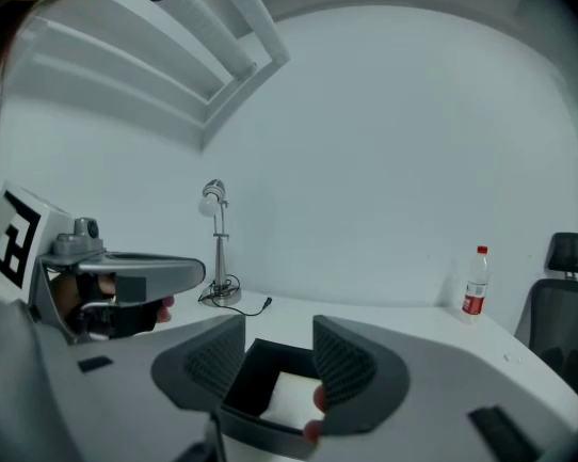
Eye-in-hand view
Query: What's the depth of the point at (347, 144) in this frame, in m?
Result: around 0.515 meters
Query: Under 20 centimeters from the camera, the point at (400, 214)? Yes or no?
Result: no
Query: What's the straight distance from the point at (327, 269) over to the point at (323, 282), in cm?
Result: around 5.0 centimeters
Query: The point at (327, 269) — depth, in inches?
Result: around 21.8 inches
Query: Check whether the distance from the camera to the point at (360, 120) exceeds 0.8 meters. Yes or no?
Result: no
